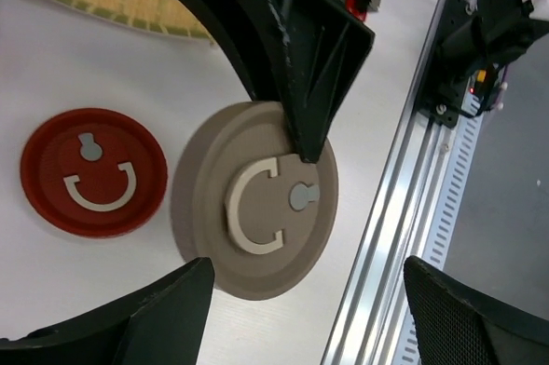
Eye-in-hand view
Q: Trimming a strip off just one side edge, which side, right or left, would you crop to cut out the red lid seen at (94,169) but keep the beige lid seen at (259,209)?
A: left
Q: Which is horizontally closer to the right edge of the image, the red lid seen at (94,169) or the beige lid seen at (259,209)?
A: the beige lid
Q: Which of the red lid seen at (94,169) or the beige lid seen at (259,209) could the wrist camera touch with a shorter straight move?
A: the beige lid
